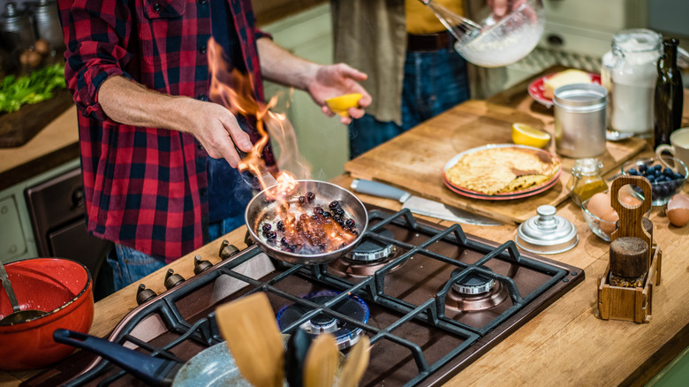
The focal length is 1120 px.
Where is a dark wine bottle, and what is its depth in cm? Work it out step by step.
Position in the image: (668, 94)
Edge pixels: (664, 143), (671, 39)
Size in the image = √((671 − 664)² + (143 − 39)²) = 104 px
Physical size ≈ 22.5 cm
Distance = focal length × physical size / size in the image = 1120 × 22.5 / 104 = 242.3 cm
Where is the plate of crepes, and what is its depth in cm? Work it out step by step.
Position in the image: (502, 171)
Edge pixels: (442, 175), (561, 169)
Size in the image = √((561 − 442)² + (175 − 169)²) = 119 px
Physical size ≈ 25.1 cm
Distance = focal length × physical size / size in the image = 1120 × 25.1 / 119 = 236.2 cm
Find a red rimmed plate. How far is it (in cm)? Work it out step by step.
Position in the image: (505, 194)
Edge pixels: (442, 177), (559, 176)
Size in the image = √((559 − 442)² + (177 − 176)²) = 117 px
Physical size ≈ 23.9 cm
Distance = focal length × physical size / size in the image = 1120 × 23.9 / 117 = 228.8 cm
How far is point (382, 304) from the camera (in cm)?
198.7
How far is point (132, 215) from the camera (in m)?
2.452
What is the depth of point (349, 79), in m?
2.486
